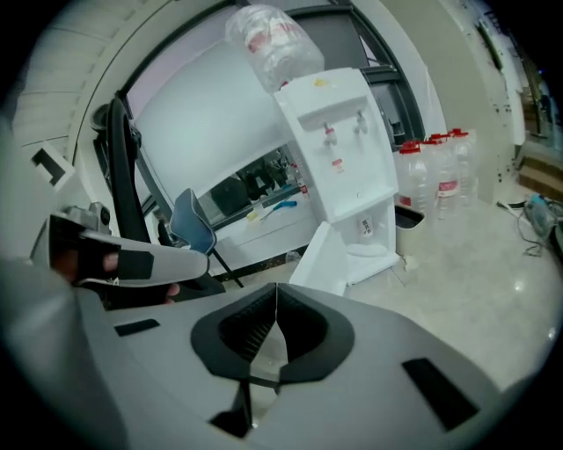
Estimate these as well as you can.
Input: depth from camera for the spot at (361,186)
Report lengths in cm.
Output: 41 cm
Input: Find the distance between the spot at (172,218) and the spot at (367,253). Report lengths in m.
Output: 1.32 m
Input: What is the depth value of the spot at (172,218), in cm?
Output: 88 cm
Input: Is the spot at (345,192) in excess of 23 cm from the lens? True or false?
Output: True
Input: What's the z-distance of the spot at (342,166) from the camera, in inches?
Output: 15 in
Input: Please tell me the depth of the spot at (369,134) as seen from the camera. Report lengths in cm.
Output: 33 cm
